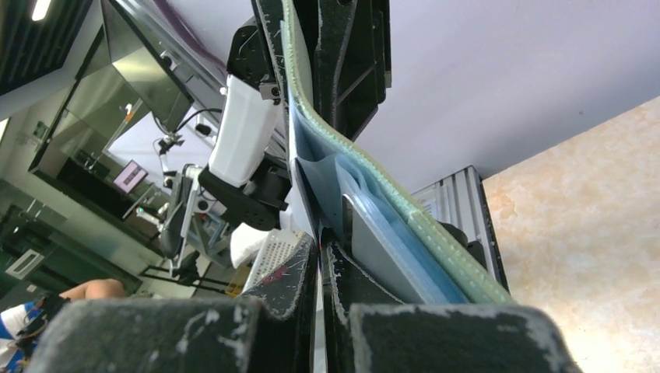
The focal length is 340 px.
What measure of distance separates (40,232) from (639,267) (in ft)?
19.27

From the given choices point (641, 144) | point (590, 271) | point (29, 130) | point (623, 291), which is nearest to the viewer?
point (623, 291)

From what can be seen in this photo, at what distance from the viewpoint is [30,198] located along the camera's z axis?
4431 millimetres

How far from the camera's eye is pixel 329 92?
13.5 cm

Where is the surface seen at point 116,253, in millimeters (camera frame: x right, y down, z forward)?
(-3143, 956, 4903)

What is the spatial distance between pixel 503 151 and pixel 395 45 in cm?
31.3

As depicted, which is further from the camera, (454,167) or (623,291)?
(454,167)

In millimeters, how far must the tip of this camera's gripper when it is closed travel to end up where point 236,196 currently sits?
335

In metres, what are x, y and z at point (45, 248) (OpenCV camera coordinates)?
(-3.812, 0.798, 4.453)

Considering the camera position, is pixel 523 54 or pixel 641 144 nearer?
pixel 641 144

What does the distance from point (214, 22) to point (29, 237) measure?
536.4 cm

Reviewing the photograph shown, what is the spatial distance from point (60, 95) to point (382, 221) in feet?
17.46

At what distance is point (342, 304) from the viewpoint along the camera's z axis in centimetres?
7.2

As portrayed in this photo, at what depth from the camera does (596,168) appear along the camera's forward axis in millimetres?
511

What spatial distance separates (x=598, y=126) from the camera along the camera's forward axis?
22.01 inches

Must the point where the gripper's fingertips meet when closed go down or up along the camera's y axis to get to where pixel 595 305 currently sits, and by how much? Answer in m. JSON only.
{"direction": "down", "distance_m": 0.119}

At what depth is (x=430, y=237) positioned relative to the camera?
0.253 feet

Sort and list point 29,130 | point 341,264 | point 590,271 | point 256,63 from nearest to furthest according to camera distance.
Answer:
point 341,264 → point 256,63 → point 590,271 → point 29,130

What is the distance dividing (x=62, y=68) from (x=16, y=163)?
58.89 inches

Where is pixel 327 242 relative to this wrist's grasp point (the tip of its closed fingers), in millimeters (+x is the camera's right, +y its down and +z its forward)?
(3, -1, -28)

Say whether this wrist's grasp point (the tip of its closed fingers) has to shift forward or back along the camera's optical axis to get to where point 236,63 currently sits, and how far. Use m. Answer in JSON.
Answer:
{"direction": "forward", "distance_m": 0.160}

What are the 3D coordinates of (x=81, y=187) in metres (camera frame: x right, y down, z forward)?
(-3.389, -0.015, 4.535)

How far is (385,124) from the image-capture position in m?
0.71

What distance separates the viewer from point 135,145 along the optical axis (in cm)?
347.1

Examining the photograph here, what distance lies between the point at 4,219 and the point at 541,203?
19.313ft

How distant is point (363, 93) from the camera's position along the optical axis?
173 millimetres

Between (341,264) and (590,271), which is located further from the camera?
(590,271)
